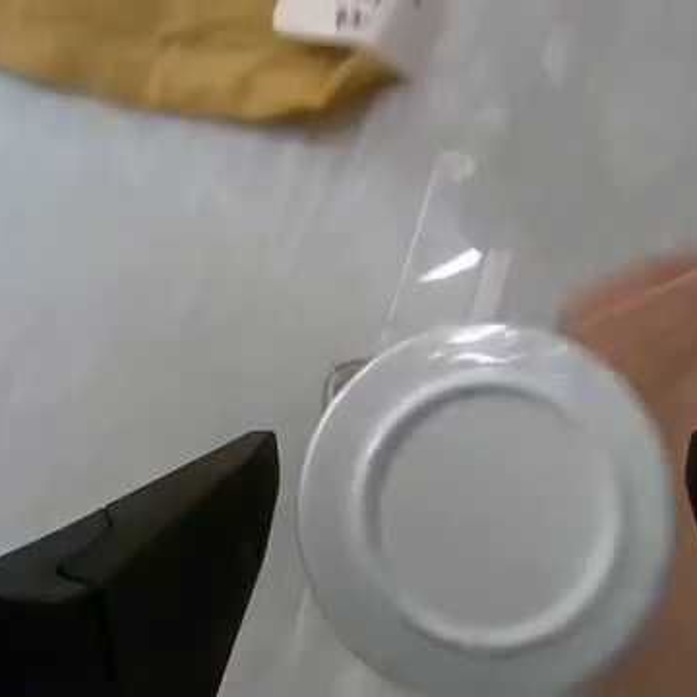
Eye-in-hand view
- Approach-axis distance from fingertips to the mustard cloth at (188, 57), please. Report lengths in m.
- 0.106 m
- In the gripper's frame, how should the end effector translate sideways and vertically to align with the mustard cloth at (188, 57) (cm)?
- 8.2 cm to the left and 7.5 cm up
